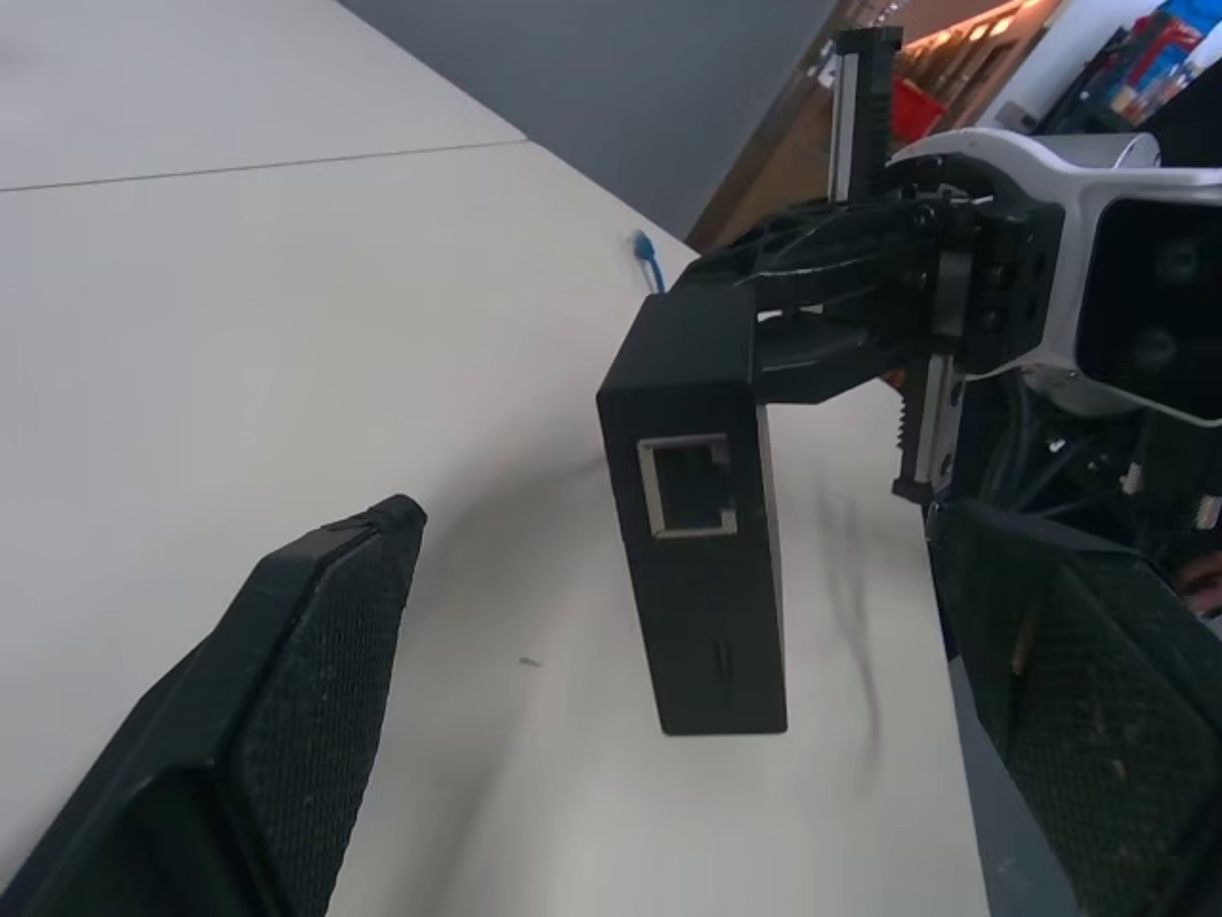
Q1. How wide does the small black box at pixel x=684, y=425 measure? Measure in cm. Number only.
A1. 2.0

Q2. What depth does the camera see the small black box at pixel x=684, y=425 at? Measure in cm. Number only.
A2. 9.4

